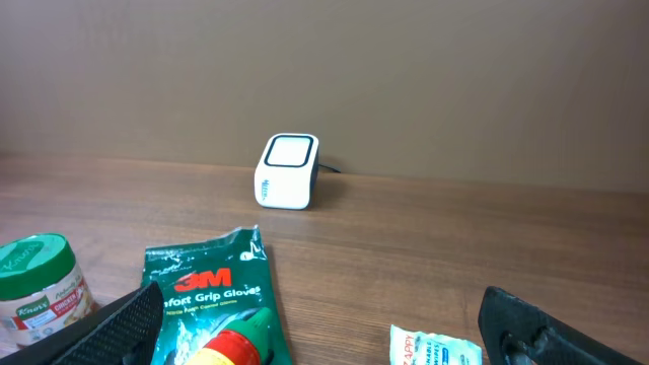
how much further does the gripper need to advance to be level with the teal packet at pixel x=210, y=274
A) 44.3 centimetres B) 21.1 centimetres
B) 21.1 centimetres
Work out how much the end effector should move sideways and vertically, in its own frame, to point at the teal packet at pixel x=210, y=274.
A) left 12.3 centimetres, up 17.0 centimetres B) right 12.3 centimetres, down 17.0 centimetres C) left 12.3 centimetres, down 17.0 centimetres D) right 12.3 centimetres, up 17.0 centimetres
C) left 12.3 centimetres, down 17.0 centimetres
